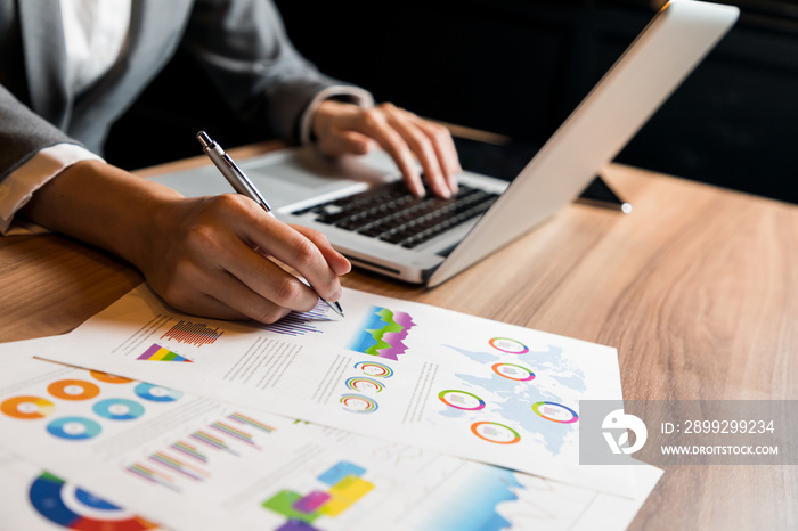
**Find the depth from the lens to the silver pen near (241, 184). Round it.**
60 centimeters

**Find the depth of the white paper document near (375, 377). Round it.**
54 centimeters

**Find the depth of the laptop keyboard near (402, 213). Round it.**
72 centimeters

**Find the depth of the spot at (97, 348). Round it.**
53 centimeters

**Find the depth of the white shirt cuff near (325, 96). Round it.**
93 centimeters

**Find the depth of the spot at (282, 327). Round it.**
57 centimeters

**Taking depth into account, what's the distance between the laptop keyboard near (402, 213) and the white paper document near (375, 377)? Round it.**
21 centimeters

